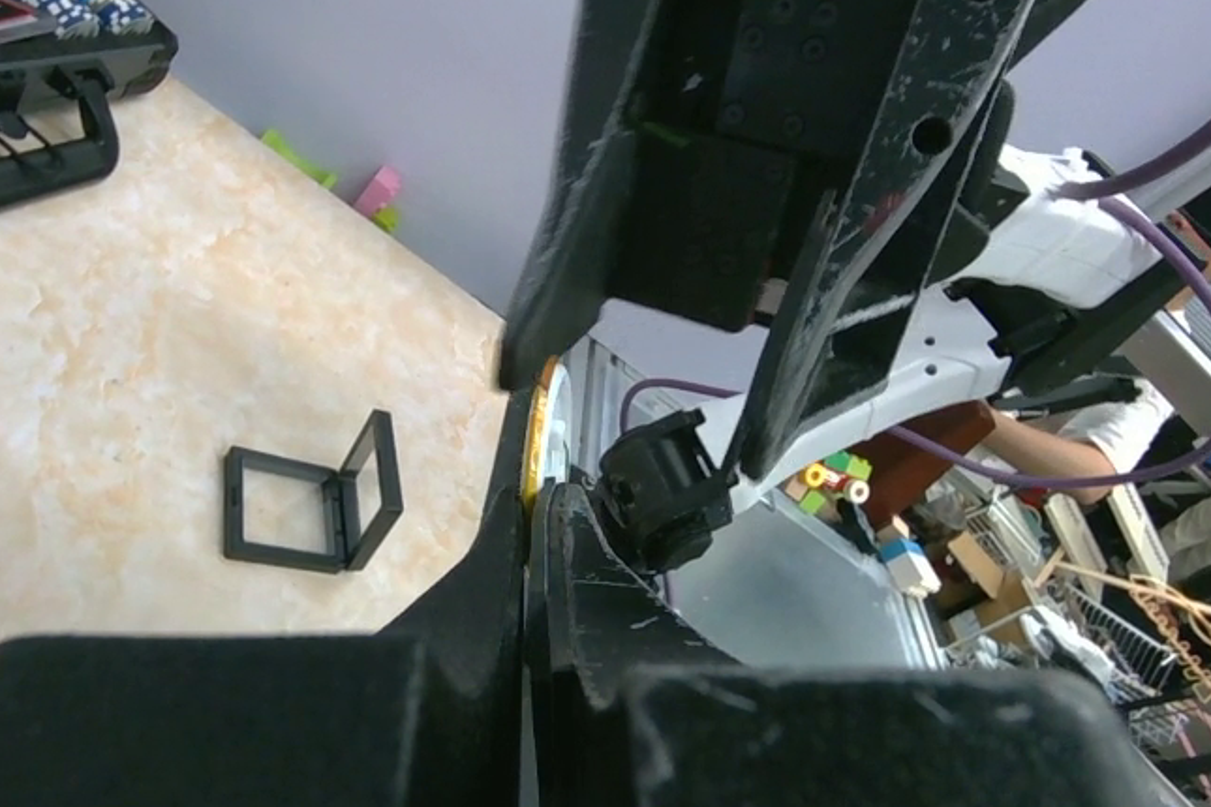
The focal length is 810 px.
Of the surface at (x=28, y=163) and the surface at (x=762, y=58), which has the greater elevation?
the surface at (x=762, y=58)
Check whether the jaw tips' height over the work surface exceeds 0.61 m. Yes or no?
no
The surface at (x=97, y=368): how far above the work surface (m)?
0.000 m
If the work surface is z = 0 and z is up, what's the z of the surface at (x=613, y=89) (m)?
0.337 m
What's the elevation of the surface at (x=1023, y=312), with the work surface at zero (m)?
0.338 m
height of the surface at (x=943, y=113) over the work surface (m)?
0.380 m
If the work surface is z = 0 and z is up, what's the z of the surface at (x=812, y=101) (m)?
0.362 m
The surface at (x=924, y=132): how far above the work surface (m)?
0.375 m
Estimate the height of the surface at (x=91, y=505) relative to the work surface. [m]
0.000 m
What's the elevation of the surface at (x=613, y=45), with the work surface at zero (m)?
0.342 m
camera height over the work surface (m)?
0.381 m
